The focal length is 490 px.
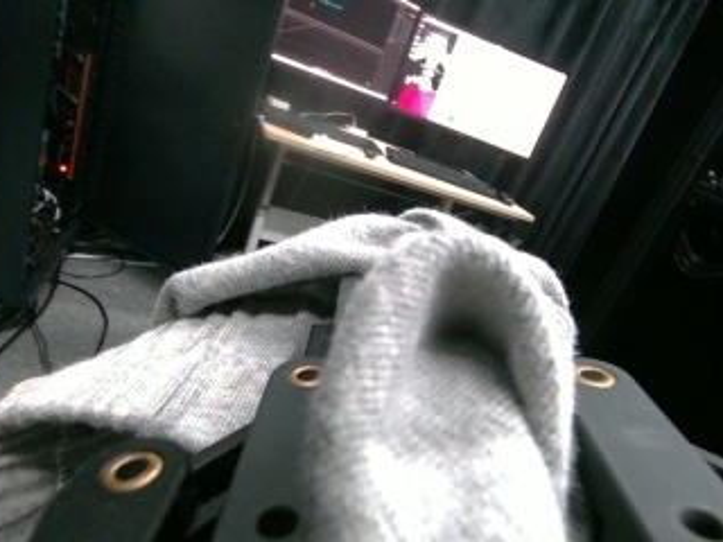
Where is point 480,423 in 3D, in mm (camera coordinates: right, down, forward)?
(16, 21, 66)

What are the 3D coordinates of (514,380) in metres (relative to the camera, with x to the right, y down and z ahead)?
(0.022, 0.016, 0.072)

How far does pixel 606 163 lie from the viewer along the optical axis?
8.164 ft

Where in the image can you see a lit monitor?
(459, 84)

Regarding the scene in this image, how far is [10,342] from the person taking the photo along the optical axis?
130.0 centimetres

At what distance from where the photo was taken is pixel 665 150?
1424mm

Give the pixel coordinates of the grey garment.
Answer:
(437, 339)

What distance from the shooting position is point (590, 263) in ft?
5.218

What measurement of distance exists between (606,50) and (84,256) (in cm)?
238.1

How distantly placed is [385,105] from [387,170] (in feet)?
1.290

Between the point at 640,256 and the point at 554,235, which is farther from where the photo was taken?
the point at 554,235

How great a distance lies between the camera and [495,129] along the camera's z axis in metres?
1.882

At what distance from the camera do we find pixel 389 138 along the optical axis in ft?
6.413

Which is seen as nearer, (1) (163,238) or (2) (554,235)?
(1) (163,238)

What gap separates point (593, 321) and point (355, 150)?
94.7cm

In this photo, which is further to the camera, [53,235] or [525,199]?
[525,199]

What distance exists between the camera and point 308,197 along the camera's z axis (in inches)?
77.87

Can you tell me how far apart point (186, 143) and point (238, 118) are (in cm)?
22.4

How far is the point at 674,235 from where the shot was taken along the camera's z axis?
4.855 feet
